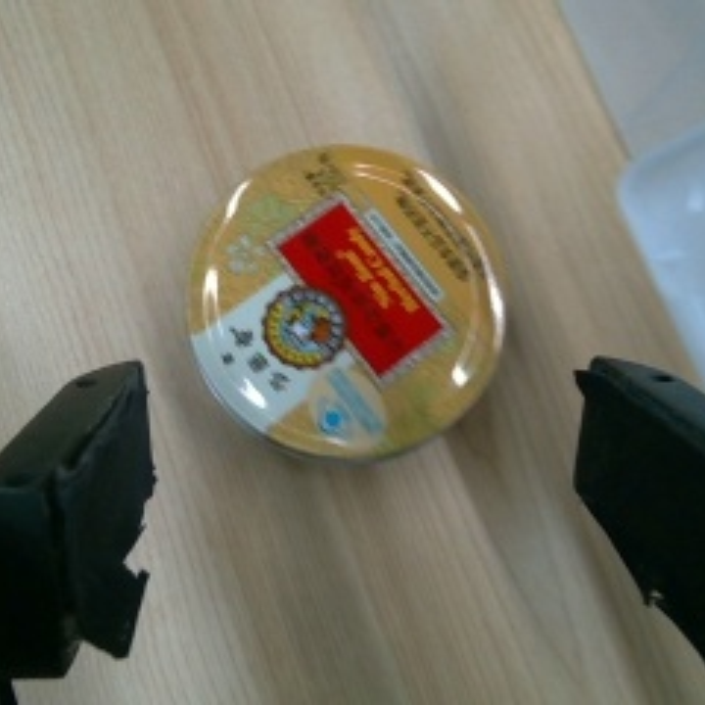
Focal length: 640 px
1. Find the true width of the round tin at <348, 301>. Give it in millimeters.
66 millimeters.
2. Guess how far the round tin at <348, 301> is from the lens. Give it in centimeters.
13.6 centimeters.
